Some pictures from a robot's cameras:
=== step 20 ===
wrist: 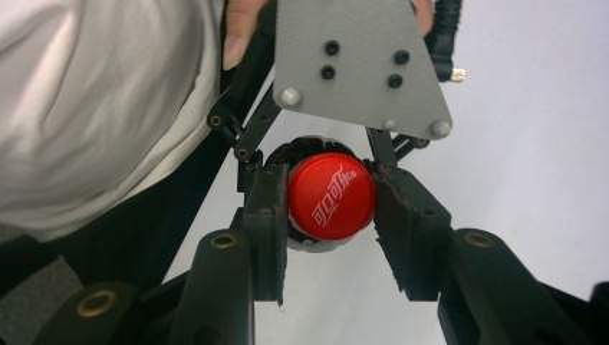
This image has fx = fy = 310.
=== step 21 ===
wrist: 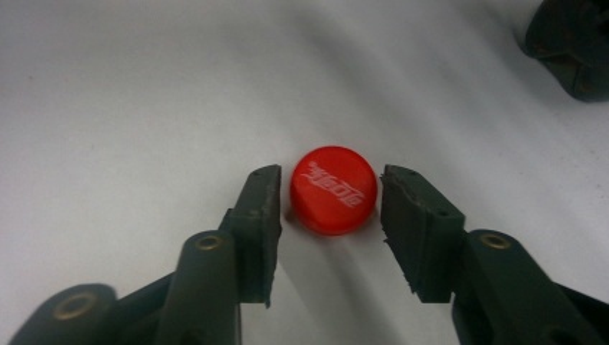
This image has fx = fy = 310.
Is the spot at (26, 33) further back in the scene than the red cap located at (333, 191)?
yes

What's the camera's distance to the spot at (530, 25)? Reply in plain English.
Maybe 12.7 centimeters.

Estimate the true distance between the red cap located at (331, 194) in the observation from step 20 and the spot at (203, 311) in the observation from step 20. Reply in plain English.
It comes to 5.4 centimeters.

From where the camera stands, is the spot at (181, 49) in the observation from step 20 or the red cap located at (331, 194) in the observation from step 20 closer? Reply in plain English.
Closer: the red cap located at (331, 194) in the observation from step 20

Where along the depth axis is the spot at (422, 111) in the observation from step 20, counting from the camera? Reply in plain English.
The depth is 9.6 centimeters.

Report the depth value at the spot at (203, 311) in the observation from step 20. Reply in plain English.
It's roughly 5.1 centimeters from the lens.

